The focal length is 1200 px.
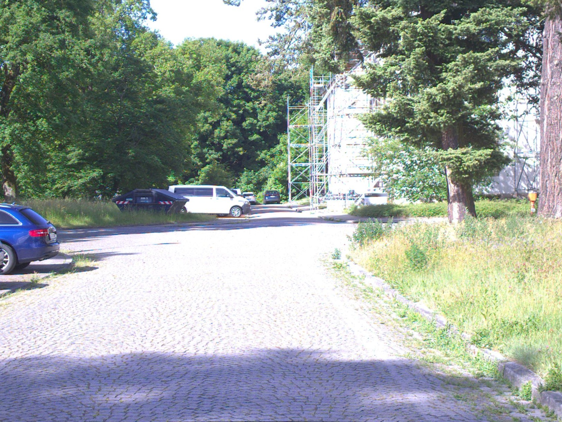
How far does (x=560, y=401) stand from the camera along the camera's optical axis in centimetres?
855

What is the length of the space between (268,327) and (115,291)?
18.7 feet

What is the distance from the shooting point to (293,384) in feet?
31.1

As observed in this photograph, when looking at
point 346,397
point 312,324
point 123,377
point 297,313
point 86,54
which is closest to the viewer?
point 346,397

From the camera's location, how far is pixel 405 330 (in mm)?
13918

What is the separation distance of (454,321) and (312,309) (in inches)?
98.1

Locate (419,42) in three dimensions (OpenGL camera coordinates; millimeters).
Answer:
(3542, 4280, -30804)

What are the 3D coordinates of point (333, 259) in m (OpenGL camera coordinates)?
(1.18, -1.08, -26.84)

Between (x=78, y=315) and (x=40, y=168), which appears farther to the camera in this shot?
(x=40, y=168)

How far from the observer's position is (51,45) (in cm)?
7217

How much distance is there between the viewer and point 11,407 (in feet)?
27.7

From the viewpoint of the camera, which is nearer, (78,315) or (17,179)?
(78,315)

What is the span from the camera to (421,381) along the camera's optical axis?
32.2 ft

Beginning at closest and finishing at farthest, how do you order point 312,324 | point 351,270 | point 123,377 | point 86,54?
1. point 123,377
2. point 312,324
3. point 351,270
4. point 86,54

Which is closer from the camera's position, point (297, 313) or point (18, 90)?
point (297, 313)

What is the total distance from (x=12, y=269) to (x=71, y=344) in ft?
30.7

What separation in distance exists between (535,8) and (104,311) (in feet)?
64.0

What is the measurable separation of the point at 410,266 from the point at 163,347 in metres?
9.42

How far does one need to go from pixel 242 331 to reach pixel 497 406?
15.0 feet

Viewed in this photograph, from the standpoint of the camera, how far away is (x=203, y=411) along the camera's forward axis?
27.3ft

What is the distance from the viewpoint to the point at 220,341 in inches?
472

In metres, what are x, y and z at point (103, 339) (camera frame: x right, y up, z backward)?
(-1.79, -1.29, -12.15)

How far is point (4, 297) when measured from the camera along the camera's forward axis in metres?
18.8
